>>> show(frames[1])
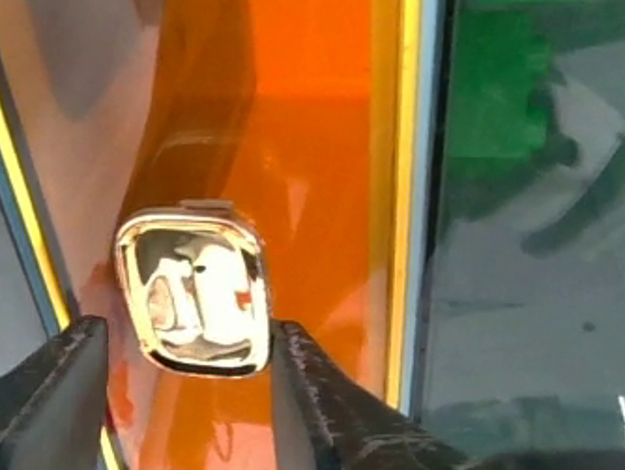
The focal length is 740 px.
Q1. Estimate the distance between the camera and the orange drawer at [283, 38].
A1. I'd say 0.113 meters.

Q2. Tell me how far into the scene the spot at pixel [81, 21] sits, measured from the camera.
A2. The spot at pixel [81, 21] sits about 0.114 meters away.

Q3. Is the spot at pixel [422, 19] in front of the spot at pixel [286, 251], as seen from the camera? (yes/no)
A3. yes

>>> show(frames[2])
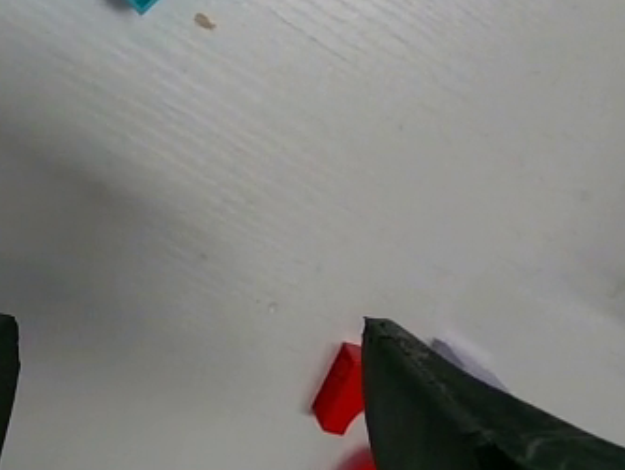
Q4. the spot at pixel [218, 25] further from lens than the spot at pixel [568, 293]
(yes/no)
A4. no

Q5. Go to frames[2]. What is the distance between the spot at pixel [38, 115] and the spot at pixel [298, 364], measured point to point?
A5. Around 0.134 meters.

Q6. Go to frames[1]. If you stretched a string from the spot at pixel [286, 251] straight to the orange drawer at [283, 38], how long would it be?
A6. roughly 0.041 meters

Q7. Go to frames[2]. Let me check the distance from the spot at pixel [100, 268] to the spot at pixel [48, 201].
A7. Best guess: 0.030 meters.

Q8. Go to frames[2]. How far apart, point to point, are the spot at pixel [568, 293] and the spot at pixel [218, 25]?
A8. Straight line: 0.176 meters.

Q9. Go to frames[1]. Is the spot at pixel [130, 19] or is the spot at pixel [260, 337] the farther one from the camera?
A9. The spot at pixel [260, 337] is further away.

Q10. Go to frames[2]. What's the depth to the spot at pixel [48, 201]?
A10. Somewhere near 0.234 meters.

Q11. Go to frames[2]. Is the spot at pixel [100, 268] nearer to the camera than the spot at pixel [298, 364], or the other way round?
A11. That would be the spot at pixel [100, 268].

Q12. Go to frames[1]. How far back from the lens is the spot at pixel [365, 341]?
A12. Roughly 0.150 meters from the viewpoint.

